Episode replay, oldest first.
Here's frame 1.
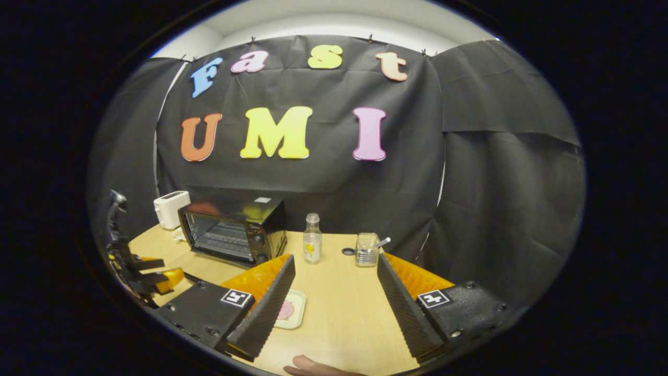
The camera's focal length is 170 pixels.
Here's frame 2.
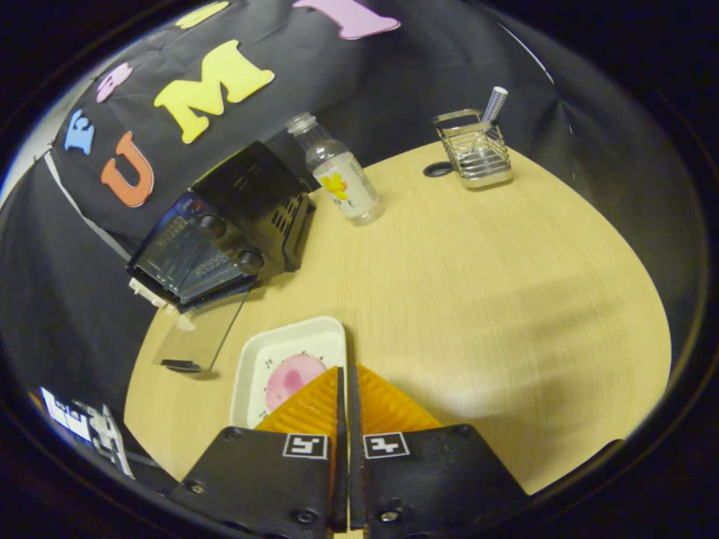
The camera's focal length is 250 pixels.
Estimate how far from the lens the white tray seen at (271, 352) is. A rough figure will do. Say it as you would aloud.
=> twenty-five centimetres
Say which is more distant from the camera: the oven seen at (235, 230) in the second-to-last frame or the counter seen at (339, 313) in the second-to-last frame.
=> the oven
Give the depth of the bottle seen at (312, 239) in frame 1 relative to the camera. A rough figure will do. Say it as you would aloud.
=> fifty centimetres
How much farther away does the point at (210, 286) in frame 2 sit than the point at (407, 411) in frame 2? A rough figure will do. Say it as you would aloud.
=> thirty-one centimetres
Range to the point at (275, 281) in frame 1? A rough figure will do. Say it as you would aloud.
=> nine centimetres
